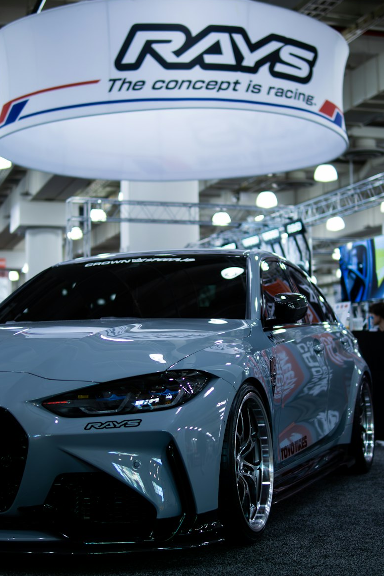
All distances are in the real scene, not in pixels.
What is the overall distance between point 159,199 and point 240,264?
9696mm

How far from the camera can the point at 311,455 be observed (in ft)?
14.0

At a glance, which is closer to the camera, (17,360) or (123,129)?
(17,360)

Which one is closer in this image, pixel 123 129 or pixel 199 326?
pixel 199 326

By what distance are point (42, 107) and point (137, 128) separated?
8.98 ft

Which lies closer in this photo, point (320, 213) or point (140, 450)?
point (140, 450)

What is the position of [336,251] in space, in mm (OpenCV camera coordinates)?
(4239, -1079, 23404)

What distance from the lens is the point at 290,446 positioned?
3.87m

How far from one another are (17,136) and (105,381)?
21.0 ft

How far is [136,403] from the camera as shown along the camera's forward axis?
9.32ft

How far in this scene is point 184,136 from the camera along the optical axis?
32.4 feet

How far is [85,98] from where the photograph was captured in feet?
23.0

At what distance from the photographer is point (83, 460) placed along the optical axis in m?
2.73

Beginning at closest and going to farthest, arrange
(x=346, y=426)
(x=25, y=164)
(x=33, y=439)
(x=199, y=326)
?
(x=33, y=439) → (x=199, y=326) → (x=346, y=426) → (x=25, y=164)

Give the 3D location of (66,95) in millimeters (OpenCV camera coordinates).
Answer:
(-1113, -1710, 7059)

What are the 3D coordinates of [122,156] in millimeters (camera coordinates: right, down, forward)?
(-853, -1620, 9791)

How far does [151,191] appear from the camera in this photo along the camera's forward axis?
541 inches

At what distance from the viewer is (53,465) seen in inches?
108

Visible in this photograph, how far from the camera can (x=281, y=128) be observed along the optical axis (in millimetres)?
9502

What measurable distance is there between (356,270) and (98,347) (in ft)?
36.7

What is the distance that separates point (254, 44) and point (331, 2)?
4.11m

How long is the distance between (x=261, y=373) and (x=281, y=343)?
490mm

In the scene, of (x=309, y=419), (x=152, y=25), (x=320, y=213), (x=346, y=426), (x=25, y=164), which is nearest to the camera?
(x=309, y=419)
